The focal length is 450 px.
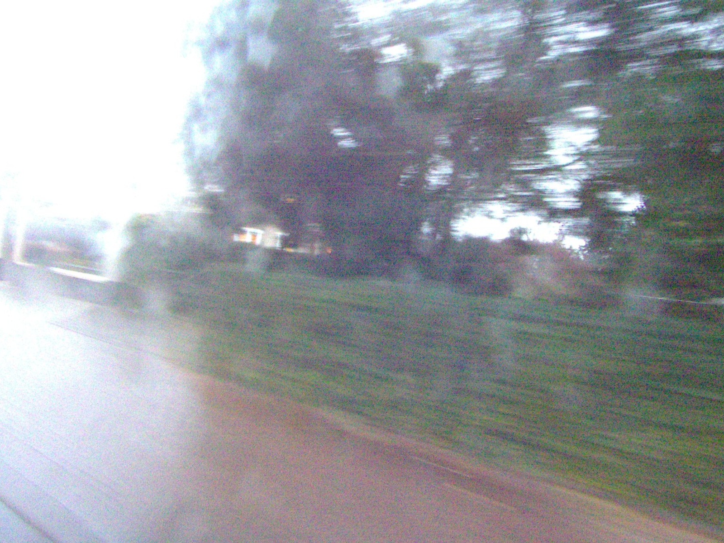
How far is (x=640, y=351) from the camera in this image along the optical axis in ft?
10.3

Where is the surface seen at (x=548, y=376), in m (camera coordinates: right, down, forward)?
(1.40, 0.77, 3.37)

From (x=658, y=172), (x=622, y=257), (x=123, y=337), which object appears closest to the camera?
(x=658, y=172)

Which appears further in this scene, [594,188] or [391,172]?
[391,172]

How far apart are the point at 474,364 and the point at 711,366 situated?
1.57 meters

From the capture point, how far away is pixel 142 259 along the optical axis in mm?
10437

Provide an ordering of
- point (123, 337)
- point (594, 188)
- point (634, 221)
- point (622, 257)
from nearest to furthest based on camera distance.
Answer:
point (594, 188)
point (634, 221)
point (123, 337)
point (622, 257)

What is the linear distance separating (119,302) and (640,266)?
35.5 ft

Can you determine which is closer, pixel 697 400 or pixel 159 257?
pixel 697 400

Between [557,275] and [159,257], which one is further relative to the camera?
[159,257]

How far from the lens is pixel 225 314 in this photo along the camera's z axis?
510 centimetres

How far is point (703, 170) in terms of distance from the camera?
8.06 feet

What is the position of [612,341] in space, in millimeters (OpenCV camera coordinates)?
(1803, 490, 3228)

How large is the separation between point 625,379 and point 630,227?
41.7 inches

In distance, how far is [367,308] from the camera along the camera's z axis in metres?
4.19

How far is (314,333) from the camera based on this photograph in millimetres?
4491

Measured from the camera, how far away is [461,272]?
21.8 ft

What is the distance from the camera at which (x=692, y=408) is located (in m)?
2.99

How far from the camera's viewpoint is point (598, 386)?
129 inches

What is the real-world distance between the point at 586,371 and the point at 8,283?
53.6 feet

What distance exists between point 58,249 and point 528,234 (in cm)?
1257

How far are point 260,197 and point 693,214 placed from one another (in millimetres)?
7490

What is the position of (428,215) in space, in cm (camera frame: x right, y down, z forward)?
(88, -72, 603)
